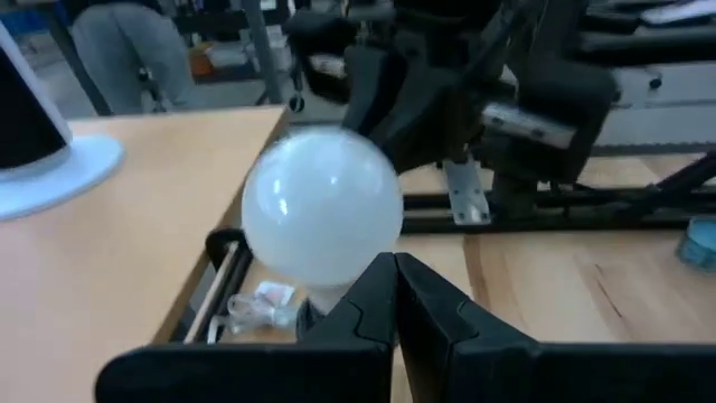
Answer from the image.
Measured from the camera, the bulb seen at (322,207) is 0.13 m away.
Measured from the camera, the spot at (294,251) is 0.13 m away.
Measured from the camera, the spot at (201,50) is 2.32 m away.
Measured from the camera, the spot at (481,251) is 0.47 m away.
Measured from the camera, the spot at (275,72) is 2.17 m away.
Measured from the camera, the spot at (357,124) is 0.19 m away.
